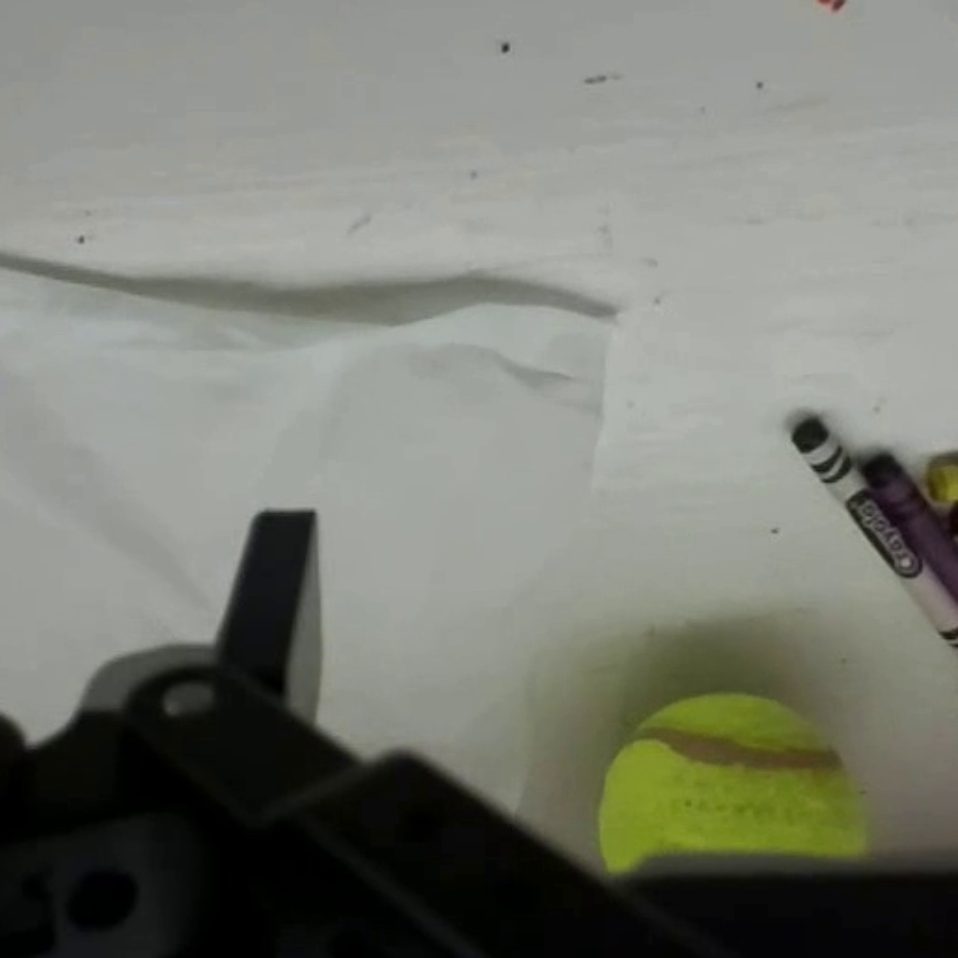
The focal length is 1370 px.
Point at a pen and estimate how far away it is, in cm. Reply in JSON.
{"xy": [809, 433], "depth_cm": 32.7}
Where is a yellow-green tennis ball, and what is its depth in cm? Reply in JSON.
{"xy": [727, 778], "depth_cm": 32.3}
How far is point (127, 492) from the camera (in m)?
0.33
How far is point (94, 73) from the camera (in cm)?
29.4
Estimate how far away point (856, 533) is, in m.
0.34
